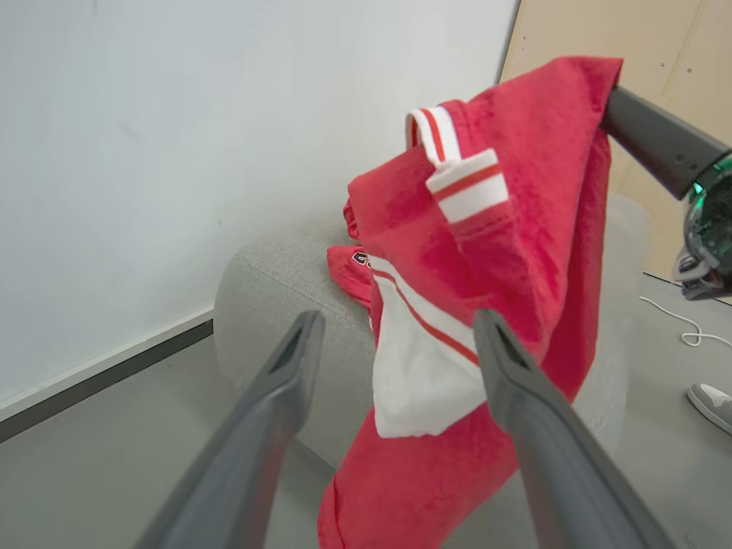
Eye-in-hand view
depth of the spot at x=310, y=501

0.570 m

How much extra distance from the camera does the spot at x=18, y=27 have compared with the spot at x=521, y=149?

0.292 m

Compute the norm of the vector from the spot at x=707, y=177 to the spot at x=521, y=149.

0.092 m

Would the spot at x=56, y=411 be more than 1 m from the camera in this shot? Answer yes or no.

no

From the camera, how far is the spot at x=162, y=270?

0.715 m

